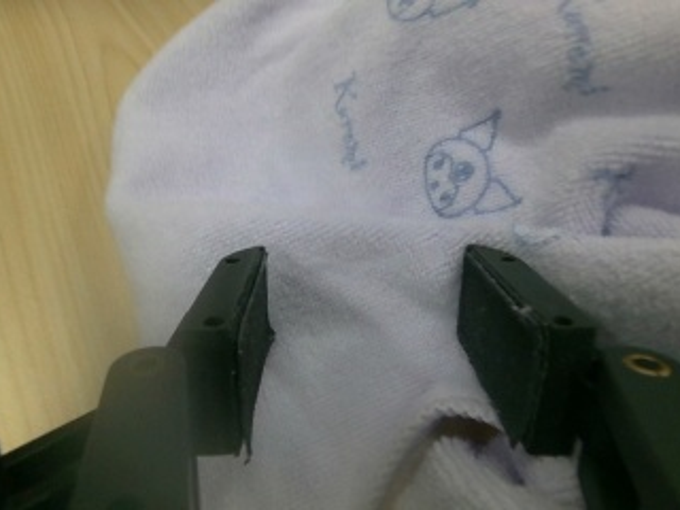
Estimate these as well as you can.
Looking through the camera, the spot at pixel <52, 105> is about 167 millimeters away.
Looking through the camera, the spot at pixel <670, 285> is about 84 millimeters away.
Looking through the camera, the spot at pixel <377, 249> is about 111 millimeters away.
Looking through the camera, the spot at pixel <600, 190> is about 97 millimeters away.
Looking through the camera, the spot at pixel <670, 164> is about 94 millimeters away.
